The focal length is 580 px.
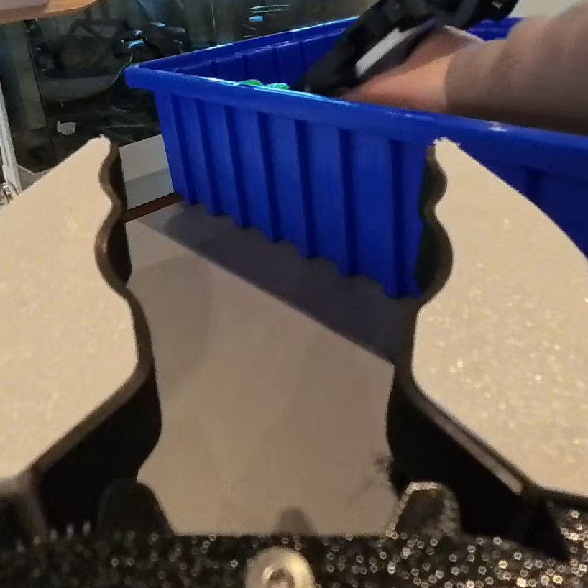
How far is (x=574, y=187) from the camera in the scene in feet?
0.65

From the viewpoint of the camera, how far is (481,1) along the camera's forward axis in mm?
252

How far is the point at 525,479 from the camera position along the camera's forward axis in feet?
0.22

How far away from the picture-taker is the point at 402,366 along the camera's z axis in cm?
7.8

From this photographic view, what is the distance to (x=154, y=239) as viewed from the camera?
1.256 ft

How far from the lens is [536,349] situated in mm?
81

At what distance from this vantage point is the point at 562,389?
7.6 cm

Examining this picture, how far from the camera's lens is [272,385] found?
0.25 meters

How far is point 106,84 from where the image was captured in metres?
2.62

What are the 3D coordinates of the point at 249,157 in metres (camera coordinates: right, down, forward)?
(-0.027, -0.085, 0.342)
